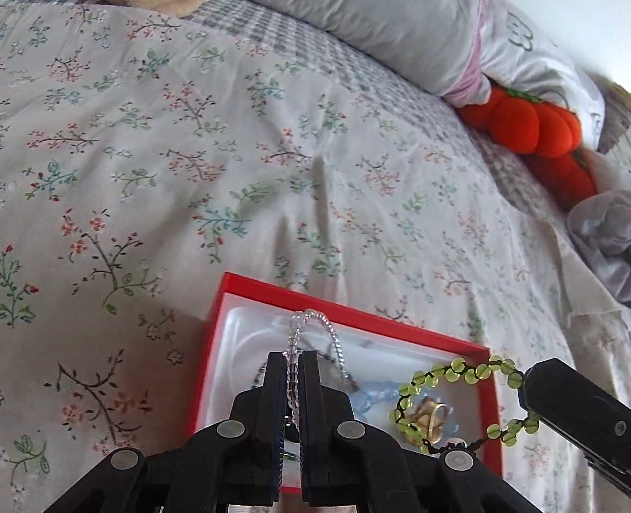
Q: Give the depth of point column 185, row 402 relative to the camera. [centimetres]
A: 16.1
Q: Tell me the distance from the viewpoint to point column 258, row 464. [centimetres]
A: 6.7
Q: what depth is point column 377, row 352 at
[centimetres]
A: 18.8
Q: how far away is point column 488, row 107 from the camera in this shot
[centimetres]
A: 67.0
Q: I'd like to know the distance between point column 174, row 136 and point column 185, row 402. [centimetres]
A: 23.4
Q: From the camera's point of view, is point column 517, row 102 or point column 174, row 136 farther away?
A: point column 517, row 102
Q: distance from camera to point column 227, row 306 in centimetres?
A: 15.9
